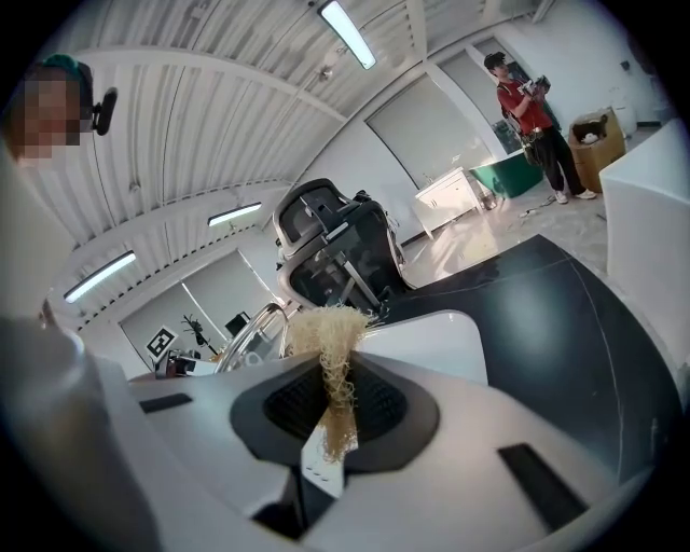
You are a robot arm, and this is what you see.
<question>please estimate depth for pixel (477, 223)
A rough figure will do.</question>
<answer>81 in.</answer>
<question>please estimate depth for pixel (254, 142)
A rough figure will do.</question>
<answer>72 in.</answer>
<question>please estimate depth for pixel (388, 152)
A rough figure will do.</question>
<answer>100 in.</answer>
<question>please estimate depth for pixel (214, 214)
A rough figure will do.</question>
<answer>99 in.</answer>
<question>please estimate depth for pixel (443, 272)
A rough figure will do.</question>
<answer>67 in.</answer>
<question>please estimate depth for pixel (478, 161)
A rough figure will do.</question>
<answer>78 in.</answer>
